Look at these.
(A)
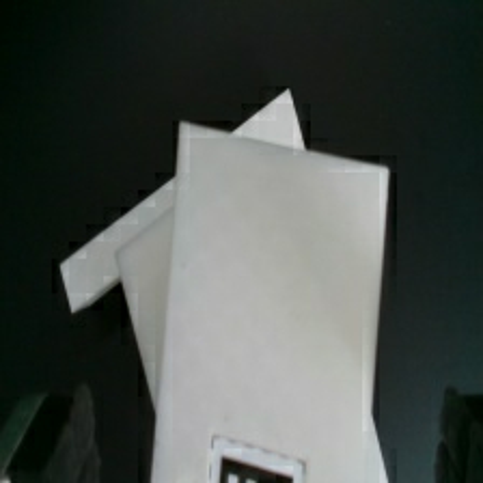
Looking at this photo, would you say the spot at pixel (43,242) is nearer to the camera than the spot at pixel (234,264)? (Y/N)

N

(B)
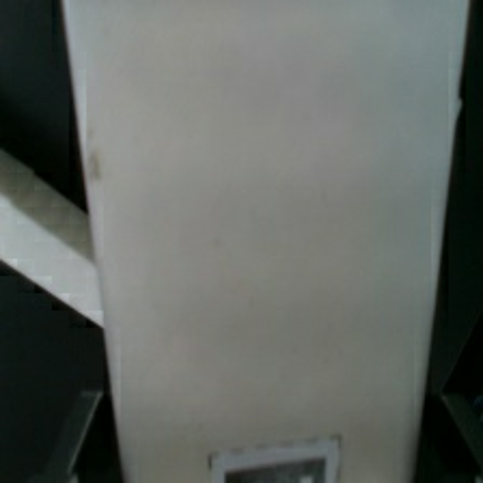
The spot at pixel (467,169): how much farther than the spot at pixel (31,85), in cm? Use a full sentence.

Measured from the camera, the spot at pixel (467,169) sits behind the spot at pixel (31,85) by 5cm.

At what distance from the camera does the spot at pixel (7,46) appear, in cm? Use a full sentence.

The camera depth at the spot at pixel (7,46) is 19cm.

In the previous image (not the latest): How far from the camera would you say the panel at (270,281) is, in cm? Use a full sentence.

The image puts the panel at (270,281) at a depth of 9cm.

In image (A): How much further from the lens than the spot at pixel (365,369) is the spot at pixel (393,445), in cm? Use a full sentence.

The depth of the spot at pixel (393,445) exceeds that of the spot at pixel (365,369) by 17cm.

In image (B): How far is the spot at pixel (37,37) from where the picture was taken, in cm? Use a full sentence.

The distance between the lens and the spot at pixel (37,37) is 19cm.

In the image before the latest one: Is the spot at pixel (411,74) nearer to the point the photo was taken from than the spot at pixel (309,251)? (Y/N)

N

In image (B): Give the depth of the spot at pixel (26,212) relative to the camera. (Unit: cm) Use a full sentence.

From the lens, the spot at pixel (26,212) is about 19cm away.

